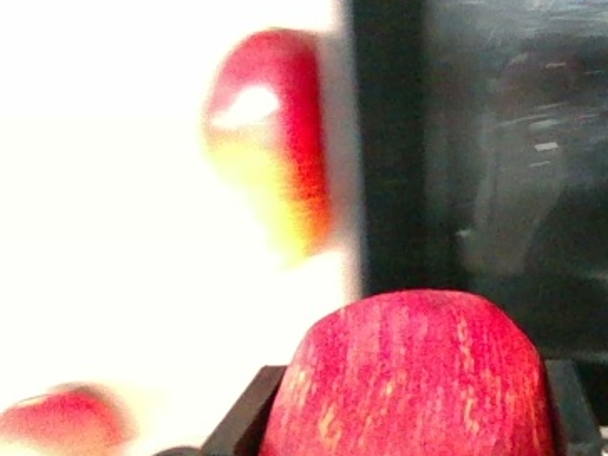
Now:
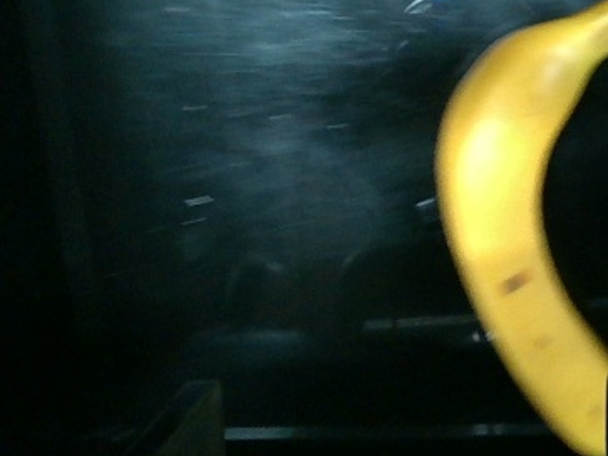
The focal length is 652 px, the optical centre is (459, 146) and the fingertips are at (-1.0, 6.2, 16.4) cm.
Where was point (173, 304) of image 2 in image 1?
[512, 234]
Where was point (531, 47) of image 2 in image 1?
out of view
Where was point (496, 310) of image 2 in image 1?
out of view
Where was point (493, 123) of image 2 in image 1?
out of view
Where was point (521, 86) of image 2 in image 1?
out of view
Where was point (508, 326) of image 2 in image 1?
out of view
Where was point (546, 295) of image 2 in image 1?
out of view
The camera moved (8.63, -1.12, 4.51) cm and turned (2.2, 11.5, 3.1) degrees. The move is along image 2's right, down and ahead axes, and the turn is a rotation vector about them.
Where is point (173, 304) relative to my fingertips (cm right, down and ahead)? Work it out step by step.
Same point in image 1: (512, 234)
Lens distortion: small
Corrected for the turn = (512, 234) rotated by (-2.2, -11.5, -3.1) degrees = (386, 261)
Shift in x = 386 - 173 = 213 px
Pixels from centre = 386 - 459 = -73 px
Depth = (focal length · move right - pixels from centre · move ahead) / shift = (652 · 8.63 - (-73) · 4.51) / 213 = (5626.76 - (-329.23)) / 213 = 5955.99 / 213 = 28.0 cm
Right of the camera = (x - centre x) · depth / focal length = (173 - 459) · 28.0 / 652 = -12.3 cm
Down from the camera = (y - centre y) · depth / focal length = (304 - 146) · 28.0 / 652 = 6.8 cm
From the fingertips = (right, down, depth) - fingertips = (-12.3, 6.8, 28.0) - (-1.0, 6.2, 16.4) = (-11.3, 0.6, 11.6) cm
Between the fingers? no
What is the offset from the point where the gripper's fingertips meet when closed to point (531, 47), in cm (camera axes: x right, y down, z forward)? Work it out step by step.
Same point in image 1: out of view, so can't triangulate
Estimated depth ≈ 22.6 cm
Right of the camera = (x - centre x) · depth / focal length = (531 - 459) · 22.6 / 652 = 2.5 cm
Down from the camera = (y - centre y) · depth / focal length = (47 - 146) · 22.6 / 652 = -3.4 cm
From the fingertips = (right, down, depth) - fingertips = (2.5, -3.4, 22.6) - (-1.0, 6.2, 16.4) = (3.5, -9.6, 6.2) cm
Between the fingers? no
